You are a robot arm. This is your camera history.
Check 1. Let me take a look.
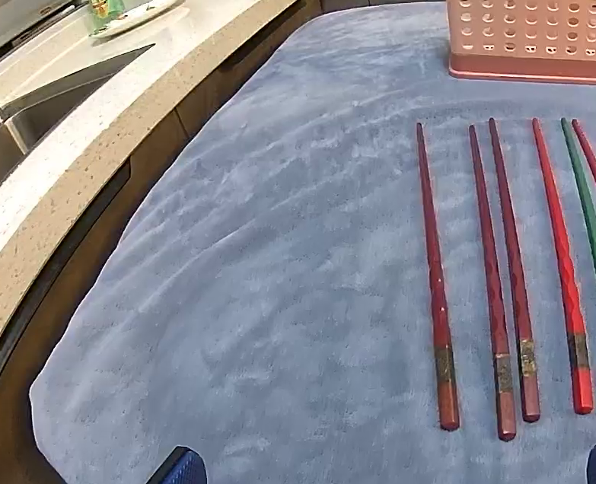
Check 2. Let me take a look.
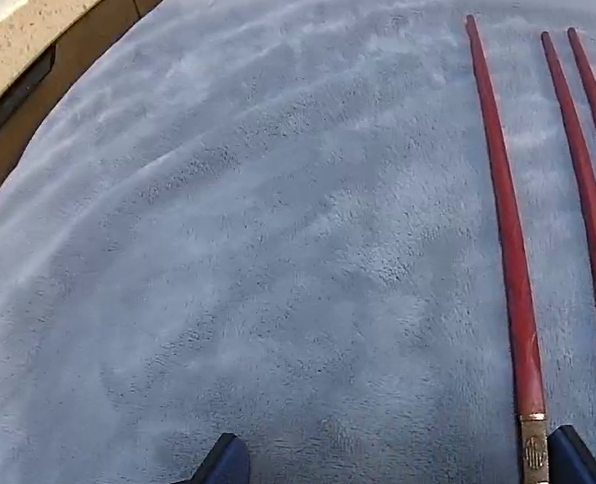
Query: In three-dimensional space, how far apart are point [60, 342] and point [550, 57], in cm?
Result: Approximately 24.1 cm.
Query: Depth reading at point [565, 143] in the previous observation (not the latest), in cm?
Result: Approximately 29.9 cm.
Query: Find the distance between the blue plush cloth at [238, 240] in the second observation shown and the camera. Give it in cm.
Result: Approximately 15.6 cm.
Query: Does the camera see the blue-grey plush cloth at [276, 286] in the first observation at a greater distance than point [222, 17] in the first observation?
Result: No.
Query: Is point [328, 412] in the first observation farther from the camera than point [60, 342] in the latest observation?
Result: Yes.
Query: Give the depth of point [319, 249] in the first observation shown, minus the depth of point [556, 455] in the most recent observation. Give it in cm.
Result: 18.9 cm.
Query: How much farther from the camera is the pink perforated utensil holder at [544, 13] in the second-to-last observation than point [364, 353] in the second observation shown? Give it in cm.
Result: 20.6 cm.
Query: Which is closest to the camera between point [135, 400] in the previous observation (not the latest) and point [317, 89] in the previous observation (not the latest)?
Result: Point [135, 400] in the previous observation (not the latest).
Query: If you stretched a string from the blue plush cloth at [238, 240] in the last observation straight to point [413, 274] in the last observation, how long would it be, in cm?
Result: Approximately 5.9 cm.
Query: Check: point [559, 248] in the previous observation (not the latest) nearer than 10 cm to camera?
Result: No.
